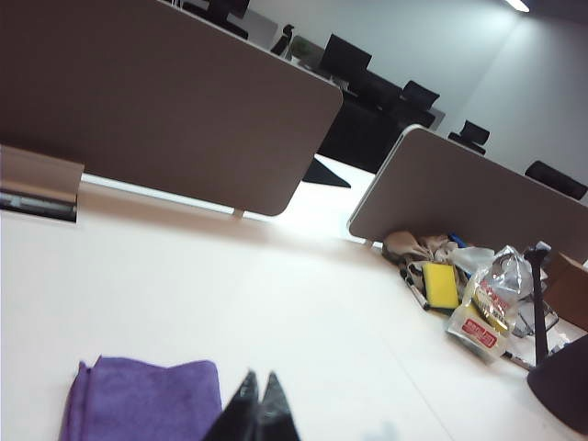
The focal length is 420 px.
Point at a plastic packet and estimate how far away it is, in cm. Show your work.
Pixel: (484, 319)
Edge pixels: (465, 286), (517, 312)
Apparent span = √((517 - 465)² + (312 - 286)²) = 58 px
Real span ≈ 13.1 cm
Distance from the camera = focal length · real span / apparent span = 420 · 13.1 / 58 = 94.9 cm
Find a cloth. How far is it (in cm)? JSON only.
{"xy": [121, 400], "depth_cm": 41.6}
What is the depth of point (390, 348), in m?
0.750
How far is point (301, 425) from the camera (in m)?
0.514
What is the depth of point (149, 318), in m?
0.548
